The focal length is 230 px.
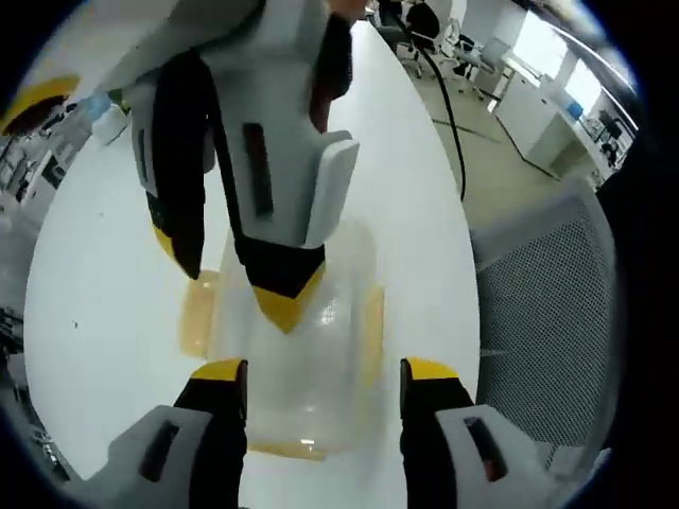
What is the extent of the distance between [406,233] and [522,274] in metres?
0.147

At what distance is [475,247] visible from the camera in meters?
0.244

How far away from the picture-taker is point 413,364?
9.3cm

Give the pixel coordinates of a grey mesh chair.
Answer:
[546,308]

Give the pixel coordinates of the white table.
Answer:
(96,318)

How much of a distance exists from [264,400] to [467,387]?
206mm

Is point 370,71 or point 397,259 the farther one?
point 370,71

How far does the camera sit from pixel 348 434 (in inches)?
6.40

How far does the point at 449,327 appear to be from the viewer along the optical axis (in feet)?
0.662

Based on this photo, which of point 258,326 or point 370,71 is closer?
point 258,326

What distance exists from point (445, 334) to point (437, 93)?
252.7 cm

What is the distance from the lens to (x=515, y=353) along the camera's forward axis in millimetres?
173

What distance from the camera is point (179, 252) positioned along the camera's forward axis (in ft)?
0.331

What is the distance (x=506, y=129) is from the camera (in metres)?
1.678

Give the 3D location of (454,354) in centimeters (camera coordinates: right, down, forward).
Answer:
(12.3, 10.1, 19.1)

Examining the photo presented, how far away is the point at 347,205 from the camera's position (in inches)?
9.81

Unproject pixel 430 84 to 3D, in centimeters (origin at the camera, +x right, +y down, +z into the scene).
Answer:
(107.7, -193.0, 180.5)

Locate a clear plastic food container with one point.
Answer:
(313, 366)

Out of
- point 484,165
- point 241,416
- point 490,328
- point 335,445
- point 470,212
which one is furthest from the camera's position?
point 484,165

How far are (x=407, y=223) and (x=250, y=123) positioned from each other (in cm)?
22.4
